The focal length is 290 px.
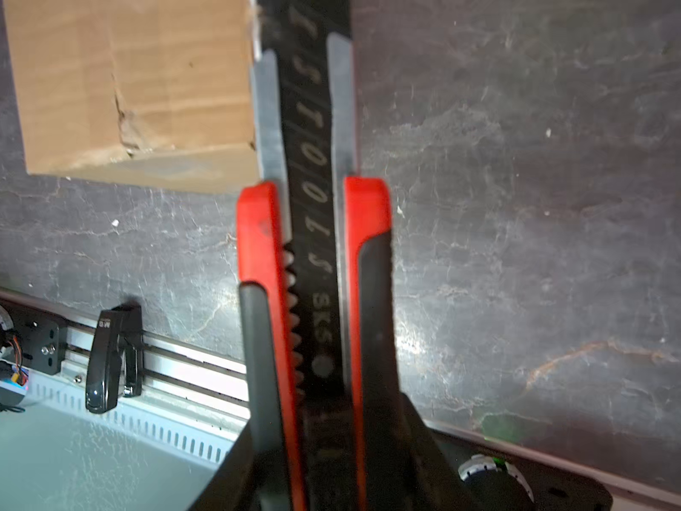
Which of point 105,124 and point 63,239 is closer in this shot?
point 105,124

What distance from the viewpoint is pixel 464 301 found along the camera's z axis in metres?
0.281

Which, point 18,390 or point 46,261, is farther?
point 18,390

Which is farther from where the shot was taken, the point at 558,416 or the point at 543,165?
the point at 558,416

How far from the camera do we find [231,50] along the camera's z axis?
12.1 centimetres

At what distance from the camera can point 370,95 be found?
10.65 inches

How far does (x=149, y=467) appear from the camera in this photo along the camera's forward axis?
35.4 cm

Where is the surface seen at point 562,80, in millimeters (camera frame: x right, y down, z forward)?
(188, -140, 248)

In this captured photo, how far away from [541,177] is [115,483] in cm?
58.5

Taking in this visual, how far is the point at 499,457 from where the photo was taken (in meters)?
0.296

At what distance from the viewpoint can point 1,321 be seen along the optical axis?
341 millimetres

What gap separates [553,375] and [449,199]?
18.1 centimetres

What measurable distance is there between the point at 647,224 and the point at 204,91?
347 millimetres

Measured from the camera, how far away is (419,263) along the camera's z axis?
283 millimetres

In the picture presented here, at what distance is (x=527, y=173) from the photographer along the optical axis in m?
0.260

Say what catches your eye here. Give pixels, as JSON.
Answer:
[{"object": "red-and-black knife", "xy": [308, 133]}]

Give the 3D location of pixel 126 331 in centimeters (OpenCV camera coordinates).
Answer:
(-24.2, 8.0, 31.8)

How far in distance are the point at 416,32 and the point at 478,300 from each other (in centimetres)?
23.9
